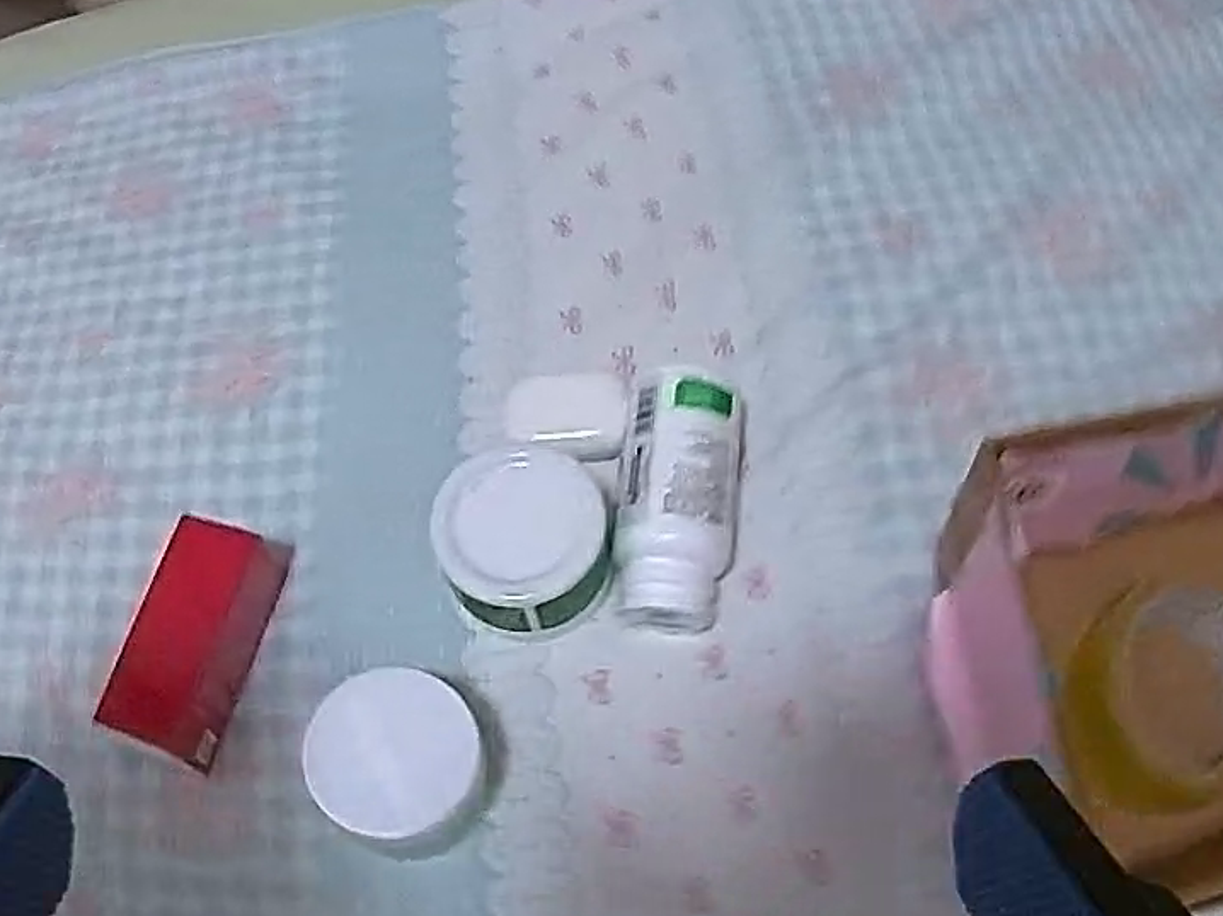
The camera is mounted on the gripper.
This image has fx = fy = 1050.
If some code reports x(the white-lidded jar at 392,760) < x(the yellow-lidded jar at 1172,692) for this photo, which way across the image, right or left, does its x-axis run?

right

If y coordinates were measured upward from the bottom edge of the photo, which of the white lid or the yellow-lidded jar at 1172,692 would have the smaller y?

the yellow-lidded jar

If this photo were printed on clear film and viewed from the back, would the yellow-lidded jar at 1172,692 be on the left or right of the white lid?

left

